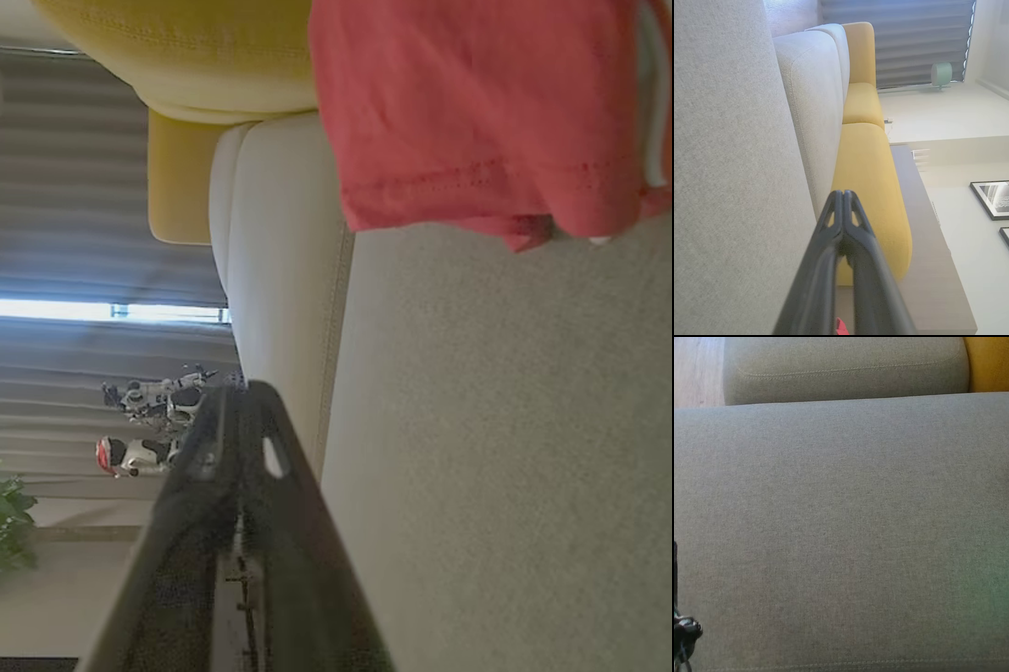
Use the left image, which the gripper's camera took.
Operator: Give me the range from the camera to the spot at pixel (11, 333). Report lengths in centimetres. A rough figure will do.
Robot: roughly 374 cm
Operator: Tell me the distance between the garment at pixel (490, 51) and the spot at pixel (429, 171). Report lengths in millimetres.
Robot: roughly 43 mm
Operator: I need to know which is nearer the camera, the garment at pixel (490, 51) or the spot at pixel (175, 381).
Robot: the garment at pixel (490, 51)
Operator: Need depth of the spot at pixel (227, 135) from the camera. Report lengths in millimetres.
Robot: roughly 2305 mm
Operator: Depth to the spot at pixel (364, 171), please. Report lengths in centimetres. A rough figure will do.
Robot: roughly 22 cm
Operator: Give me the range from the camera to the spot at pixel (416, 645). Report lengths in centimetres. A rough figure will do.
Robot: roughly 29 cm
